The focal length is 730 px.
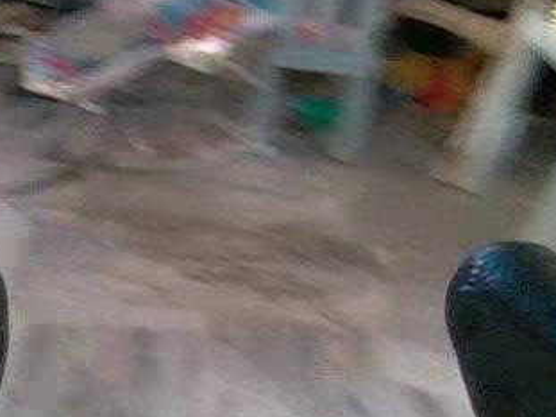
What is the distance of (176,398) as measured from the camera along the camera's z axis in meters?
1.144

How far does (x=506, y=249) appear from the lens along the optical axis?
0.330ft

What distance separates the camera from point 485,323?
95mm

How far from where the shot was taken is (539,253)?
0.322 feet
